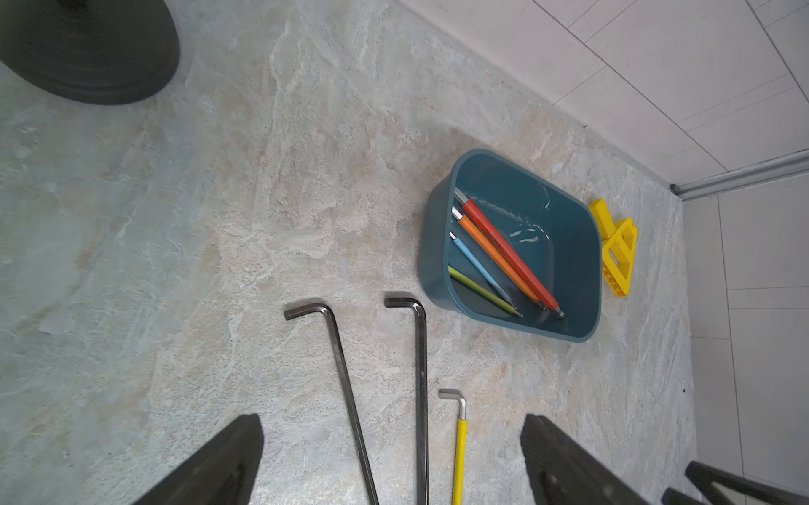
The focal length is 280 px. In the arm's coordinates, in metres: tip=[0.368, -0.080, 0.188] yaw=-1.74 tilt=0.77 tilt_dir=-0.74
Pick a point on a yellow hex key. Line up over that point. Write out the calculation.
Yellow hex key: at (445, 393)
Going straight down, the gripper lands at: (301, 358)
Error right in the image: about 0.150 m
Error up in the image: about -0.045 m
Image right, in the arm's axes = (cos(yaw), sin(yaw)) = (cos(-1.74), sin(-1.74)) = (-0.168, -0.986)
Image up, in the arm's axes = (-sin(yaw), cos(yaw)) = (0.986, -0.168)
Move = error right * image right + error up * image up = 0.150 * (-0.168, -0.986) + (-0.045) * (0.986, -0.168) = (-0.070, -0.140) m
Target = tip + move = (0.368, -0.080) + (-0.070, -0.140) = (0.298, -0.220) m
Length of the move = sqrt((-0.070)^2 + (-0.140)^2) = 0.157 m
Lined up before moving (within 0.02 m)? 0.157 >= 0.02, so no
